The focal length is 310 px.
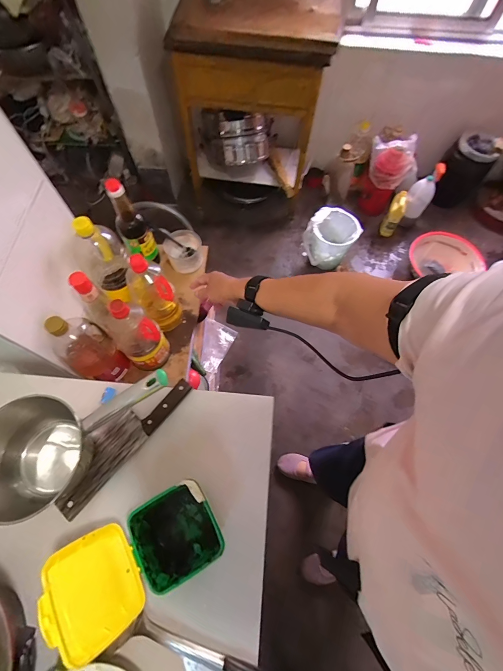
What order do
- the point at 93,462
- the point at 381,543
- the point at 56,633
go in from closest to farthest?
the point at 381,543, the point at 56,633, the point at 93,462

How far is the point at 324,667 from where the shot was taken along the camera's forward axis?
0.954m

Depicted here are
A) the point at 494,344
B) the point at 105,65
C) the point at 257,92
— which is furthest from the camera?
the point at 257,92

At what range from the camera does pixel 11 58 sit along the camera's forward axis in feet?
4.268

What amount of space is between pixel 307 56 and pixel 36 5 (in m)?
0.902

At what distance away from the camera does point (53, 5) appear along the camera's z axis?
103.5 cm

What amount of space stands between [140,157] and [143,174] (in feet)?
0.326

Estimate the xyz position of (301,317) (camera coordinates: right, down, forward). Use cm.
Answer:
(7.2, -2.6, 45.0)

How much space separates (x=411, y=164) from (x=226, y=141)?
86.4 centimetres

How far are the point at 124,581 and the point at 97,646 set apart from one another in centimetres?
6.7

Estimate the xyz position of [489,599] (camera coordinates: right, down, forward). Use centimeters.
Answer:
(14.2, 15.8, 18.4)

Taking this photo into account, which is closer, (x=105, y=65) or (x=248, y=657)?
(x=248, y=657)

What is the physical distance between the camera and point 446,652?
0.215 metres

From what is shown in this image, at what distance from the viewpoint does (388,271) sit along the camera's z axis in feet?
5.023

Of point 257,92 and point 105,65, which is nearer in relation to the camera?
point 105,65

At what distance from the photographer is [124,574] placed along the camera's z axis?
1.356 feet

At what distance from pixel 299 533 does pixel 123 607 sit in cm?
84.6

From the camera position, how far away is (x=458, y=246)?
1.460 metres

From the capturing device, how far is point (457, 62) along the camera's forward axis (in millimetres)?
1428

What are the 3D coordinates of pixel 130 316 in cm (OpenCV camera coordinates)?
(-24.5, -3.8, 62.0)

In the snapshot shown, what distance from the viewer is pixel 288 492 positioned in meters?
1.128

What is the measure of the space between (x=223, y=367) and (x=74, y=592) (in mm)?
1019

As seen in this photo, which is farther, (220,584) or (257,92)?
(257,92)
